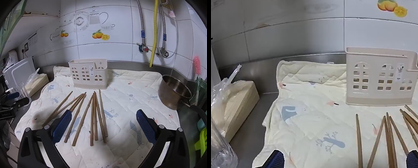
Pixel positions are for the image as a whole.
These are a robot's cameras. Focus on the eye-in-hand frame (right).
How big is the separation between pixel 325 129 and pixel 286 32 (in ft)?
1.059

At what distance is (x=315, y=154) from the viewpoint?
266 millimetres

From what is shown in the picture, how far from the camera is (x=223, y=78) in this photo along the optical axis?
524 mm

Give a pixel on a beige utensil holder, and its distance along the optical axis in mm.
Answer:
(379,77), 343 mm

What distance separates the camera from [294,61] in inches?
17.84

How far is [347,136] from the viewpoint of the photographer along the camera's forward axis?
0.974ft

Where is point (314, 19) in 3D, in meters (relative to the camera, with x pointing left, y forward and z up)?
(0.008, 0.439, 0.198)

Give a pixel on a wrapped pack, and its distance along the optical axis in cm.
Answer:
(239, 102), 39.4 cm

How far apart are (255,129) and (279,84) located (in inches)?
6.70

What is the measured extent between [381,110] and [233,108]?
39.4cm

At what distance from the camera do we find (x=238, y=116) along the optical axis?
36.9 centimetres

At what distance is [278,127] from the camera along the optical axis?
1.112 ft

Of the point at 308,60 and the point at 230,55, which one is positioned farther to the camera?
the point at 230,55

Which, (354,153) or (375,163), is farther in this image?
(354,153)

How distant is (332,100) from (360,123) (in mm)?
118

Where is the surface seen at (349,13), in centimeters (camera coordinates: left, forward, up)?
(-9.4, 41.8, 21.6)

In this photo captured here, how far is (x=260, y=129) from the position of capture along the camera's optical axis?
1.193ft

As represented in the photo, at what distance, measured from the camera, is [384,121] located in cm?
31.7

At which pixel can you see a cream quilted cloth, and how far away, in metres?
(319, 122), 0.344 metres

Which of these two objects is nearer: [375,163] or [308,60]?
[375,163]
